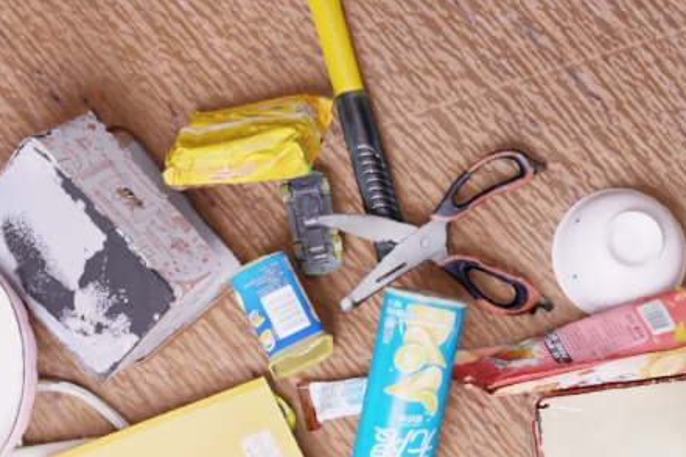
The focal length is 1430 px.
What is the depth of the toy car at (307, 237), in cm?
122.0
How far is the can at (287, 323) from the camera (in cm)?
118.2
